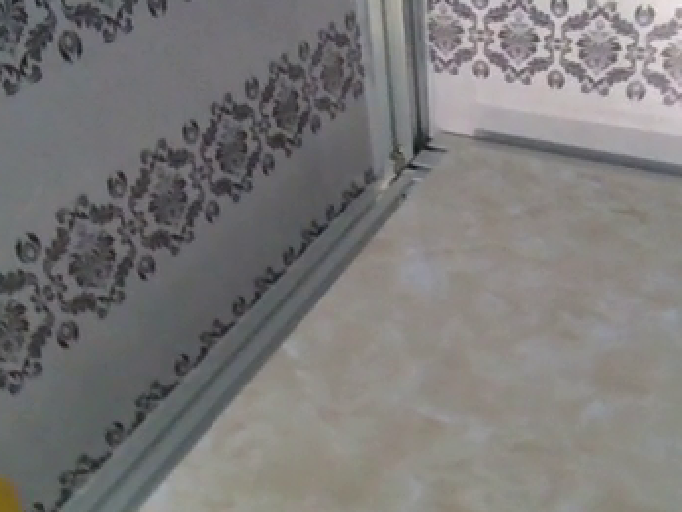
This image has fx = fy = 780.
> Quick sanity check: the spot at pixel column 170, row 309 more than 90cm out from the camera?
No.
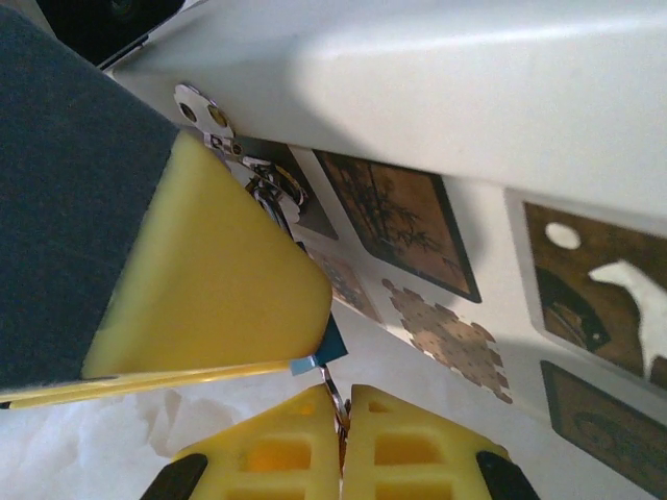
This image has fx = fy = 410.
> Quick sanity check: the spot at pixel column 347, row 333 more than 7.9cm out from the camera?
Yes.
